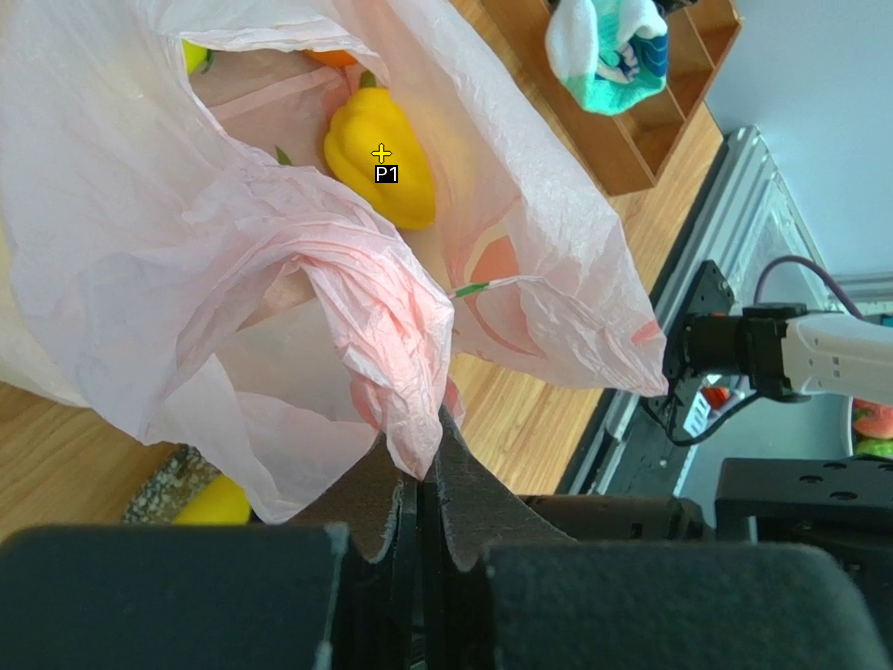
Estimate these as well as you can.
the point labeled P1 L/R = Left.
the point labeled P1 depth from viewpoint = 37.6 centimeters.
